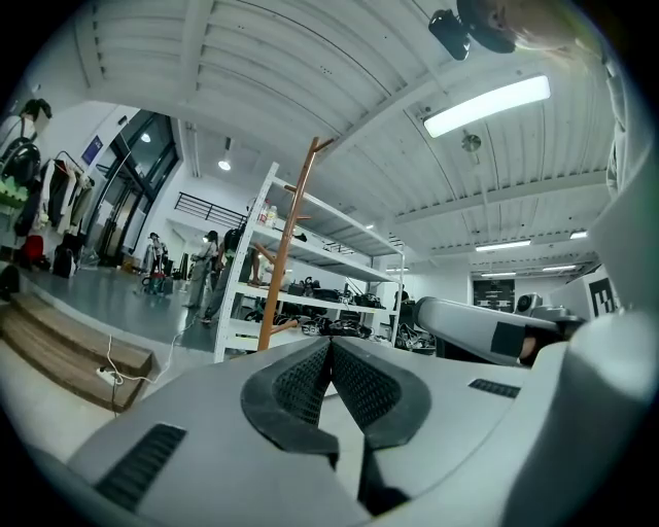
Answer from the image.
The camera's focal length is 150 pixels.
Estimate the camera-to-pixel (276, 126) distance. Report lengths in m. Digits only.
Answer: 1.44
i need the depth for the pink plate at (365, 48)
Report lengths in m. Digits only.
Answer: not in view
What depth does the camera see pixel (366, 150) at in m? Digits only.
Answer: 1.67
